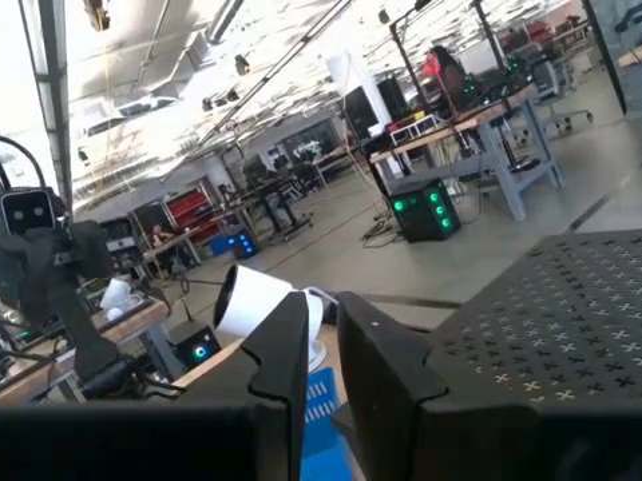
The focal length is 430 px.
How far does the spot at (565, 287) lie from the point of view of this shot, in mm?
The camera is 277 millimetres from the spot at (565, 287).

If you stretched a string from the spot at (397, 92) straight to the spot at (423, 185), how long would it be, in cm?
Estimated: 105.4 centimetres.

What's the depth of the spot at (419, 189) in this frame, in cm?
Looks like 360.6 centimetres.

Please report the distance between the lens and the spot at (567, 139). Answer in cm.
465.6 centimetres or so.

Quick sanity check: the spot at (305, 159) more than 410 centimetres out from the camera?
Yes.

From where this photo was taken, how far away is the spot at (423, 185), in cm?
Roughly 364.8 centimetres.

